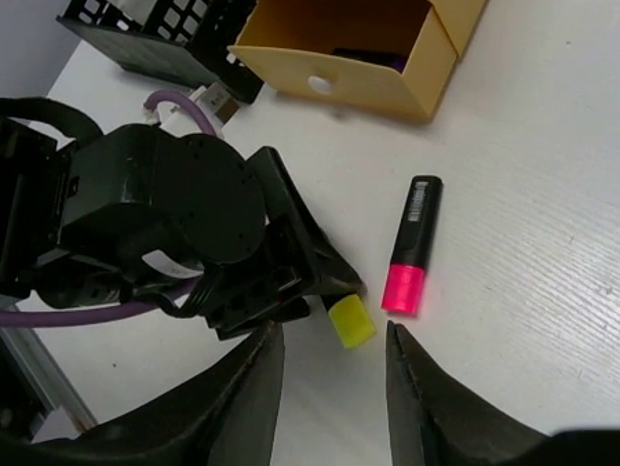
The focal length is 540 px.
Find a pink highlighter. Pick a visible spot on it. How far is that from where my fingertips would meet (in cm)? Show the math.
Where the fingertips would meet: at (334, 335), depth ≈ 14.9 cm
Pink highlighter: at (411, 246), depth ≈ 39.0 cm
Forward = object depth - fingertip depth = 39.0 - 14.9 = 24.1 cm
Right of the fingertips ≈ 4.5 cm
Down from the fingertips ≈ -3.8 cm
Total distance = √(forward² + right² + down²) = √(24.1² + 4.5² + (-3.8)²) = 24.8 cm
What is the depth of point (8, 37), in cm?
72.5
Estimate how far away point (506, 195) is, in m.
0.383
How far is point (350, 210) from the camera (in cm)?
44.5
